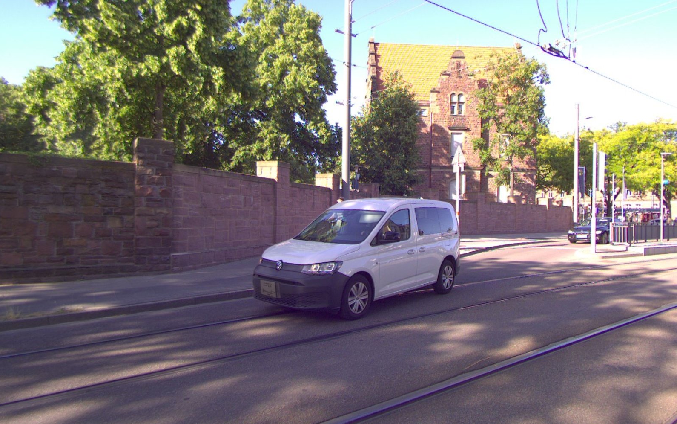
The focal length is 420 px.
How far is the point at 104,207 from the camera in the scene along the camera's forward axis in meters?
8.58

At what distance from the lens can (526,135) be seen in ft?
123

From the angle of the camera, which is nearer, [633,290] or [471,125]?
[633,290]

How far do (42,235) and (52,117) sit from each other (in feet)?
31.2

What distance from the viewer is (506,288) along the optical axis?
8.34 m

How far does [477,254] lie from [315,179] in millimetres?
6749

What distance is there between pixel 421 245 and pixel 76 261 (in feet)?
22.0

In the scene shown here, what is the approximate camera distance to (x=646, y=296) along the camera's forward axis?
7.50 m

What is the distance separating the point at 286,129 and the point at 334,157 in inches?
179

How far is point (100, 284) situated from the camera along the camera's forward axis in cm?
771

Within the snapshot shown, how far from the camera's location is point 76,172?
8344mm

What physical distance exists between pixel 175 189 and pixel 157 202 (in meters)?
0.51

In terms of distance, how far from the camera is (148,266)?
355 inches

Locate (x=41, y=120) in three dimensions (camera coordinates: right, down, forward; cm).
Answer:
(-1207, -356, 1740)

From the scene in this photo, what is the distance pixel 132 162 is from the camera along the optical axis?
29.0 feet

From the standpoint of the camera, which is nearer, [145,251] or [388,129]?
[145,251]

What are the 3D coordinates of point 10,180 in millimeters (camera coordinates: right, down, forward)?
(-5994, -559, 7835)

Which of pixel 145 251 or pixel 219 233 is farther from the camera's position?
pixel 219 233

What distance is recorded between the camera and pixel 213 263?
402 inches

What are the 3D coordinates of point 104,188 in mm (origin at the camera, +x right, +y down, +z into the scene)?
(-4744, -458, 8647)

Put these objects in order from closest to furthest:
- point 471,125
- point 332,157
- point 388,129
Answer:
point 388,129 → point 332,157 → point 471,125

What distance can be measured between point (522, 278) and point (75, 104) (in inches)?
607

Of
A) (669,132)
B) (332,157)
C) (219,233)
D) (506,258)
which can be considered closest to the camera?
(219,233)
